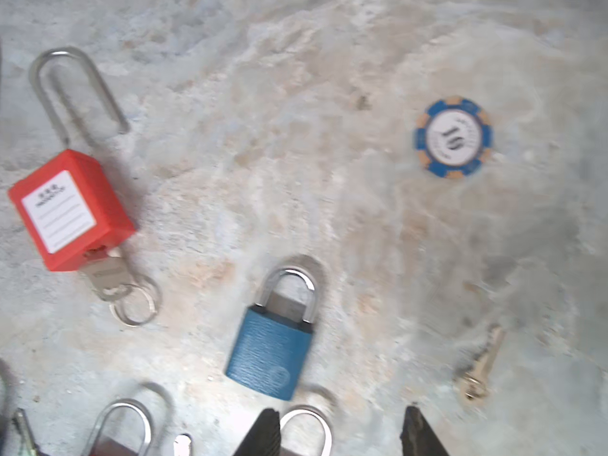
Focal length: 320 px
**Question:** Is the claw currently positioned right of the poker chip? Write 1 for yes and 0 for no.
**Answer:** 0

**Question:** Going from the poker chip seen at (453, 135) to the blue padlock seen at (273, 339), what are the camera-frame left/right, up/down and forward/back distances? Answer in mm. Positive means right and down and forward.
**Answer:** -93, +99, -8

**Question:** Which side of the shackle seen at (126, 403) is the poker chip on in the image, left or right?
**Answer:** right

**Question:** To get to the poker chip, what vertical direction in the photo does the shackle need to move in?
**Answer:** up

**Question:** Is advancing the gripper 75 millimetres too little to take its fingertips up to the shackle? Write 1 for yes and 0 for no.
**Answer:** 0

